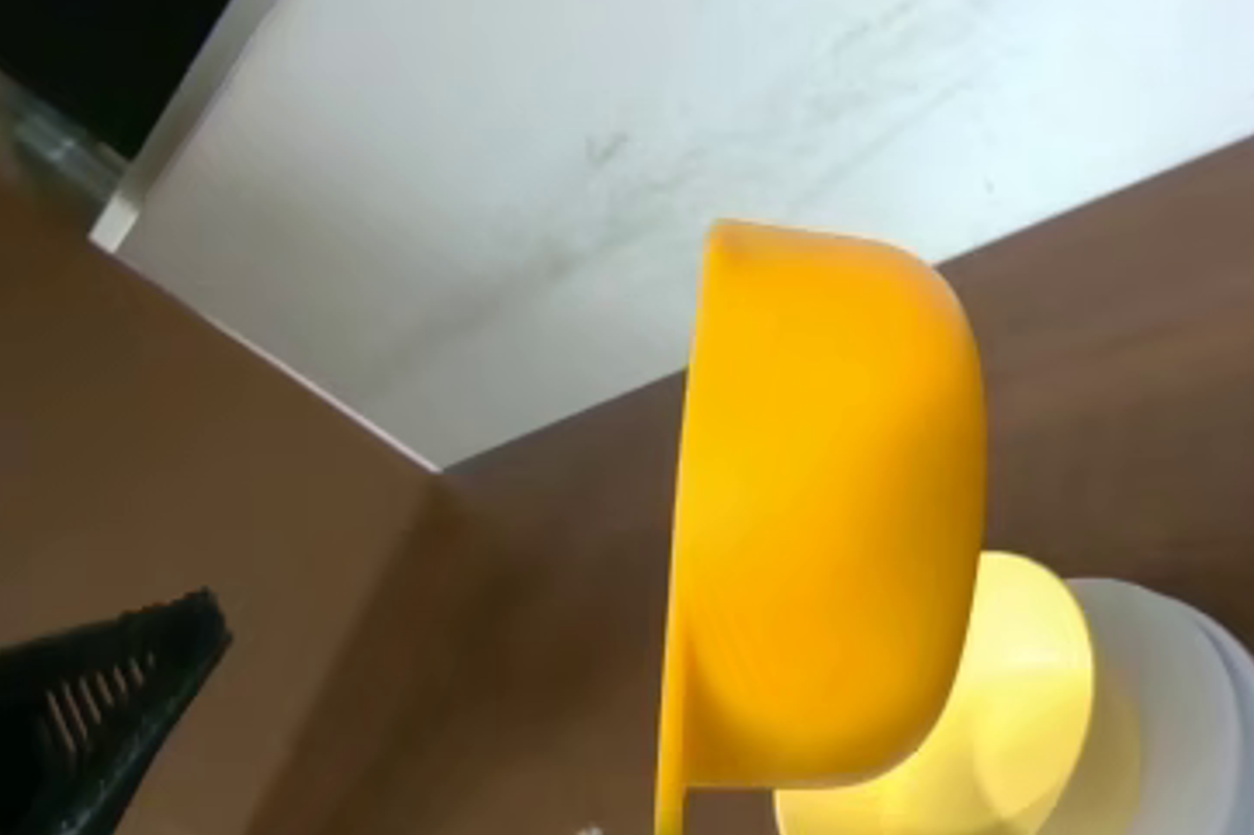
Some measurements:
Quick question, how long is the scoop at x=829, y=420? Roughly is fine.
The span of the scoop at x=829, y=420 along its longest direction is 2 inches.
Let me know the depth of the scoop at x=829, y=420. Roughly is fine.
The scoop at x=829, y=420 lies at roughly 4 inches from the camera.
